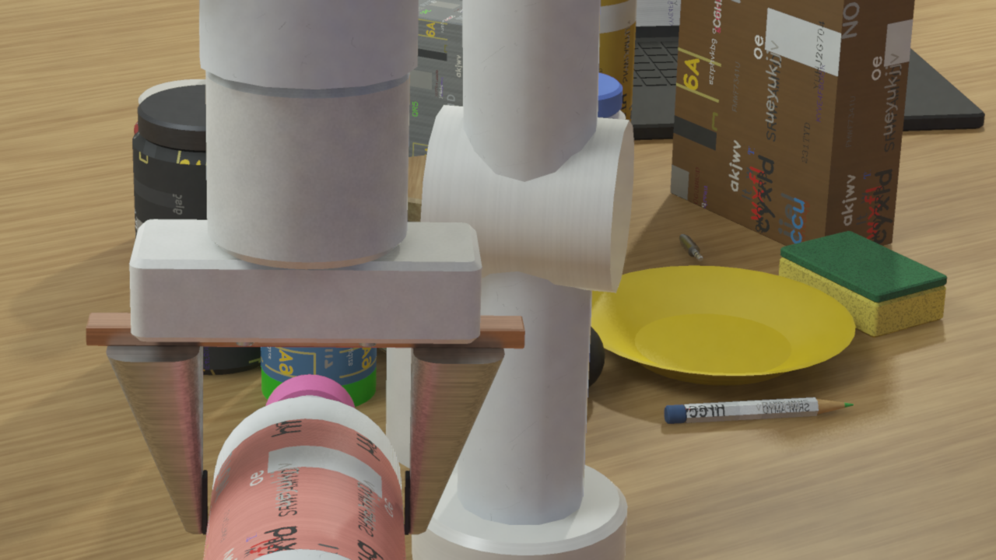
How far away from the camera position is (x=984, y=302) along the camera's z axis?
1.472 metres

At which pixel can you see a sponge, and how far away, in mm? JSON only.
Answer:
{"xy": [867, 281], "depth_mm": 1422}

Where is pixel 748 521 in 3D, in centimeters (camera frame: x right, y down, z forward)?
(12.5, 12.0, 120.0)

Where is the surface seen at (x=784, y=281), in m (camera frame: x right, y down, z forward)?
(0.171, 0.001, 1.442)

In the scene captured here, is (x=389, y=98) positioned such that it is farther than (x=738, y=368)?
No

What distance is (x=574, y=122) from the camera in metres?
1.042

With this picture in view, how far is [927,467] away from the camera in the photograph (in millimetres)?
1260

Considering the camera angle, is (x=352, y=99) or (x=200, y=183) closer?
(x=352, y=99)

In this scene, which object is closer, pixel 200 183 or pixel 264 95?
pixel 264 95

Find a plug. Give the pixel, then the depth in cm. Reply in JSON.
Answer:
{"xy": [690, 246], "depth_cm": 152.7}

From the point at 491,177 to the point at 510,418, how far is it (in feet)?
0.382

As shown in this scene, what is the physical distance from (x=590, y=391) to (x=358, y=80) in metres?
0.718

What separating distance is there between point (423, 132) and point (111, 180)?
304 millimetres

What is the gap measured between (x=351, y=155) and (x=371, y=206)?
17mm

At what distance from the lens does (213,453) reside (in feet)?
4.118

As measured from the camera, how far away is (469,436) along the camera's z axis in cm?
111.3

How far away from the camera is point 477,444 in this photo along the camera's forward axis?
111.0 cm

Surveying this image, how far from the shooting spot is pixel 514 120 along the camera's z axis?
1.036 meters

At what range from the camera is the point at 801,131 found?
1517 millimetres
